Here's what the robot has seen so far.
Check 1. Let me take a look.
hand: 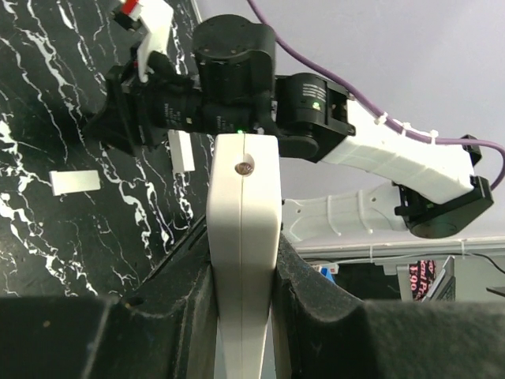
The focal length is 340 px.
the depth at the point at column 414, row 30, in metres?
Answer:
0.646 m.
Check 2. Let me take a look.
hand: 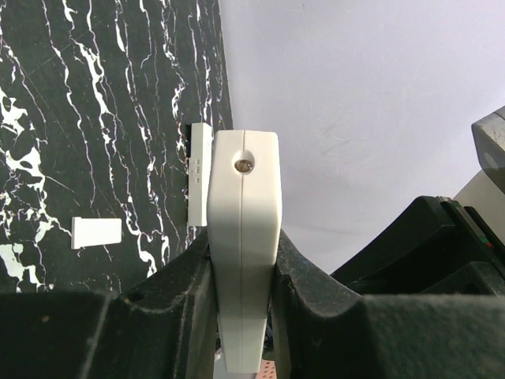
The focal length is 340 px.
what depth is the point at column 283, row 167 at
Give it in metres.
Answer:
0.787 m.
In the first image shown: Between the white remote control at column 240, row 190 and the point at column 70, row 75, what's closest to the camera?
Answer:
The white remote control at column 240, row 190.
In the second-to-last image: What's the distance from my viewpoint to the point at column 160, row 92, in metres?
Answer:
0.340 m.
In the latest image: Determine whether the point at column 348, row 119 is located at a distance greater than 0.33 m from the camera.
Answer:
Yep.
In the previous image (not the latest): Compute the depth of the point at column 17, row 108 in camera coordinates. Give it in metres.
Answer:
0.339 m.
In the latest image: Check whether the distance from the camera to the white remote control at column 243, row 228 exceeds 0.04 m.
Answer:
Yep.
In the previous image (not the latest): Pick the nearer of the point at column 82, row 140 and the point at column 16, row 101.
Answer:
The point at column 16, row 101.
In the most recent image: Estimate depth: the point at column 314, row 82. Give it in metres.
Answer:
0.712 m.
